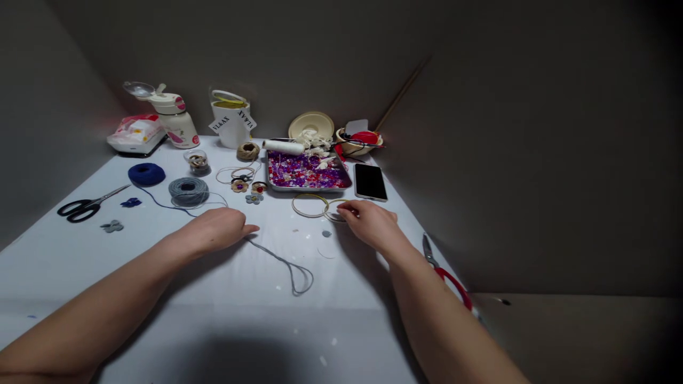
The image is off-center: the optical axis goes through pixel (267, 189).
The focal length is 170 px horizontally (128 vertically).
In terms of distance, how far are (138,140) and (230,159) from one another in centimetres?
24.6

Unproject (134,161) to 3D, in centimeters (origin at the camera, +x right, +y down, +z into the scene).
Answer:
(-37.8, -10.6, 48.2)

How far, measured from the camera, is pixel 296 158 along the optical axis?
19.38 inches

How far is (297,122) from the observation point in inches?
20.58

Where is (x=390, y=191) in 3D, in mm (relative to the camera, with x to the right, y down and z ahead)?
(315, 7, 436)

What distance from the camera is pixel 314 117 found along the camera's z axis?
52.1cm

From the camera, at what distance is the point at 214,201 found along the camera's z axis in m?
0.391

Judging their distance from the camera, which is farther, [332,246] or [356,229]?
[332,246]

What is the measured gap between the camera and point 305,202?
0.391m

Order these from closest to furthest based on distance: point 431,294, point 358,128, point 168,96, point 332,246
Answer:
1. point 431,294
2. point 332,246
3. point 168,96
4. point 358,128

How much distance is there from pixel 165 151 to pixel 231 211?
1.410 ft

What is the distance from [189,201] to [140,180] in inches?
6.13

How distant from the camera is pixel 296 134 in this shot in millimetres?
549

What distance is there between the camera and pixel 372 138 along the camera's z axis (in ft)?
1.583

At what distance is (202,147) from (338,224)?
1.610 ft

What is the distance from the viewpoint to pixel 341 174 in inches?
17.24

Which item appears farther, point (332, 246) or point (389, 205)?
point (389, 205)

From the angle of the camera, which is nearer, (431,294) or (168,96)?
(431,294)

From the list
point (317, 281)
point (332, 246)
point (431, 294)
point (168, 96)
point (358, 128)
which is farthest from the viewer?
point (358, 128)

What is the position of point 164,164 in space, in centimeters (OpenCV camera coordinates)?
(-29.7, -9.6, 48.6)

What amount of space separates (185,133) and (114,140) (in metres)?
0.176

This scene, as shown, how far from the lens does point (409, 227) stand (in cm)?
36.7

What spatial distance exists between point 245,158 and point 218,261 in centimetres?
34.6
